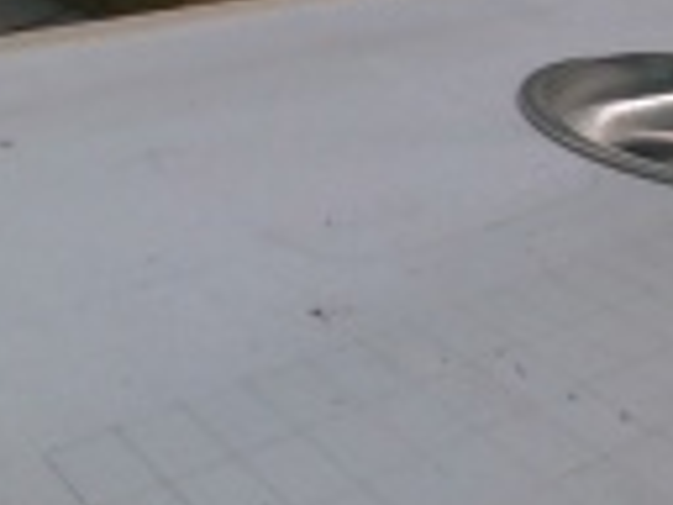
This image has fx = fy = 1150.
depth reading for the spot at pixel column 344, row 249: 0.373 metres
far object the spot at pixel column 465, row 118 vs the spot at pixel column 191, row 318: the spot at pixel column 465, row 118
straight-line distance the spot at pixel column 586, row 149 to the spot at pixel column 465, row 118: 0.052 metres
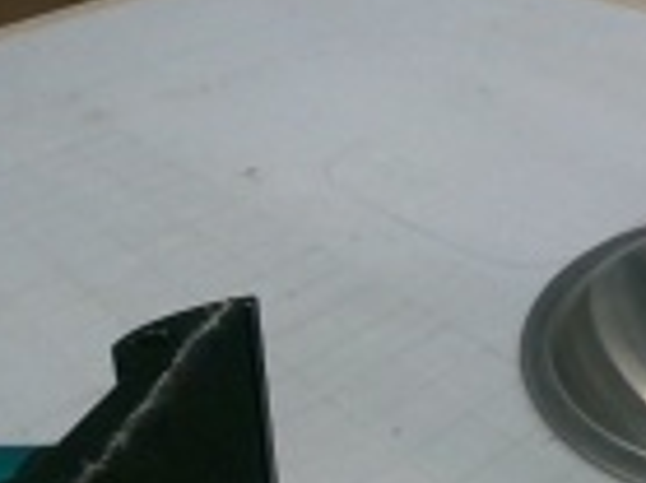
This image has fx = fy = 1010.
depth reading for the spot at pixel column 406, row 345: 0.319 metres
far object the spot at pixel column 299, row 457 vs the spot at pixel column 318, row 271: the spot at pixel column 318, row 271
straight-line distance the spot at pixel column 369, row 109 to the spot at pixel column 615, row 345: 0.233 metres
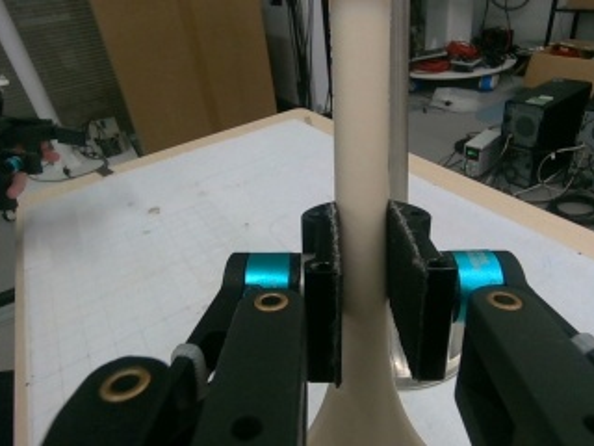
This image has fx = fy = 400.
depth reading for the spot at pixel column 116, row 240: 0.542 metres
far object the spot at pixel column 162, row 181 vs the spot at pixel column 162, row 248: the spot at pixel column 162, row 181
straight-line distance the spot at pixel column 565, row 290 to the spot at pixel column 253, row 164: 0.483 metres
